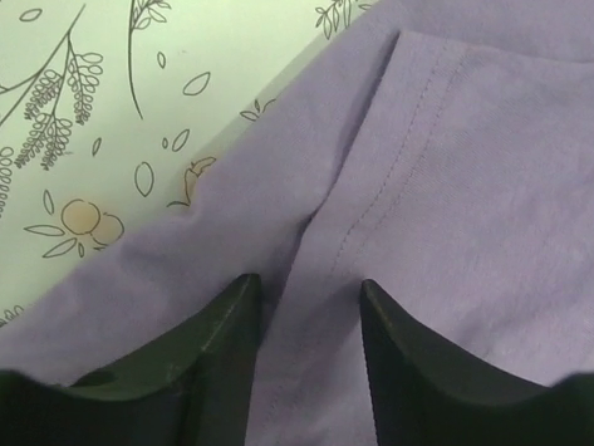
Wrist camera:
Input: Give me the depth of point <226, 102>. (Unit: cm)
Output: 14 centimetres
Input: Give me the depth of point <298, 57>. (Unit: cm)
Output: 14 centimetres
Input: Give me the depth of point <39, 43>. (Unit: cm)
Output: 13 centimetres
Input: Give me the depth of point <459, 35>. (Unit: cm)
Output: 14 centimetres
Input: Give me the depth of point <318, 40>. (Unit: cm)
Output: 14 centimetres
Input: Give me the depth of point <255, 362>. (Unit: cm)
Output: 15 centimetres
